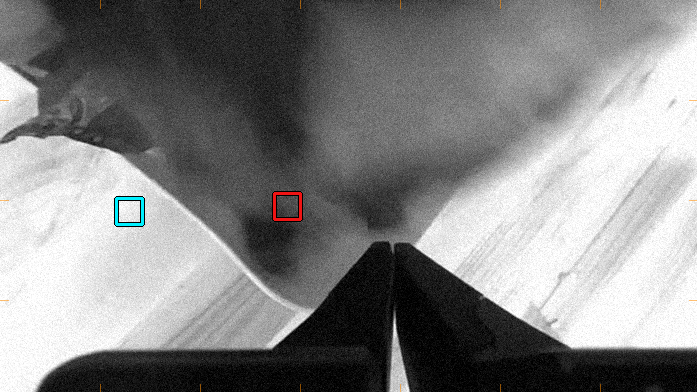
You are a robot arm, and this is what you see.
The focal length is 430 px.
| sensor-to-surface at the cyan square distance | 6.3 inches |
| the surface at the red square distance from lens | 7.2 inches |
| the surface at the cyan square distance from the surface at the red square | 2.4 inches |
